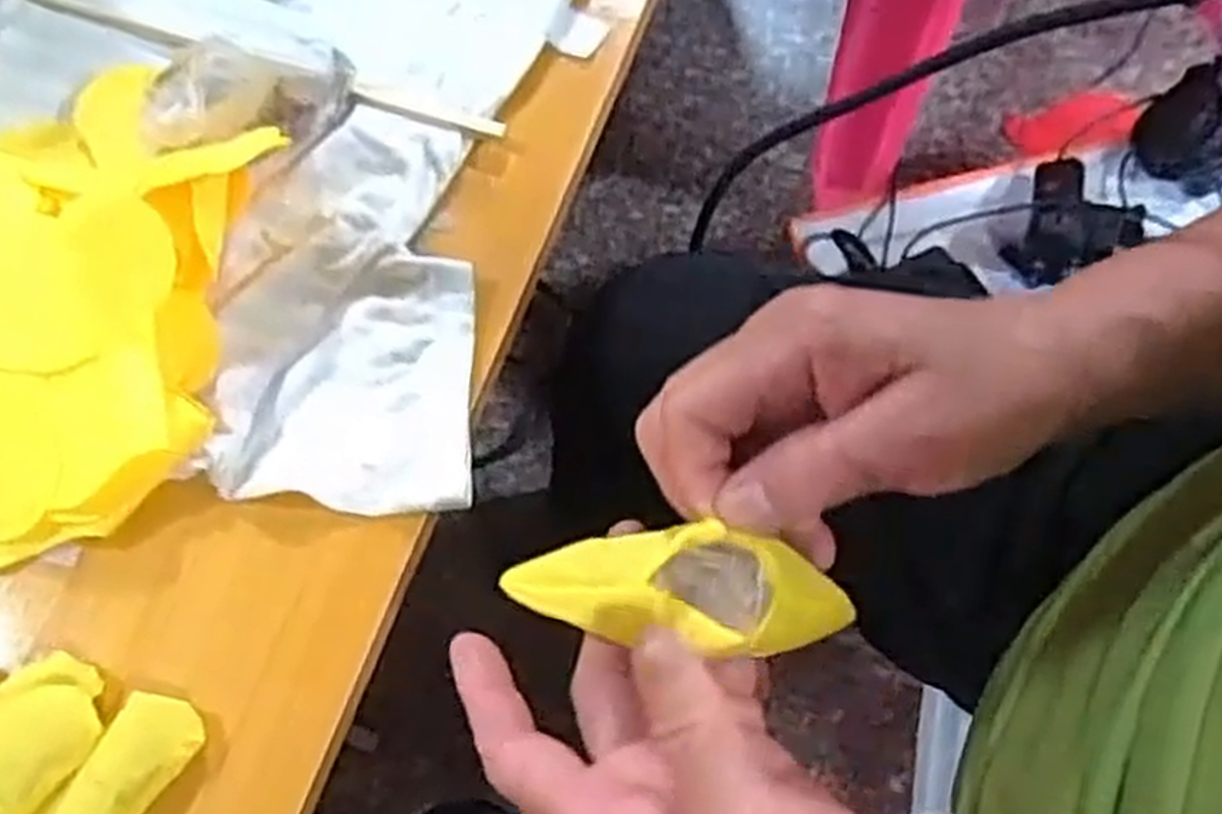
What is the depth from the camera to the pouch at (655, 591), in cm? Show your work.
Opposite edges: (501, 591), (843, 591)
True size across the view ≈ 9.6 cm
Apparent size = 843 - 501 = 342 px
Focal length ≈ 1120 px
Distance from the camera = focal length * true size / apparent size = 1120 * 9.6 / 342 = 31.4 cm
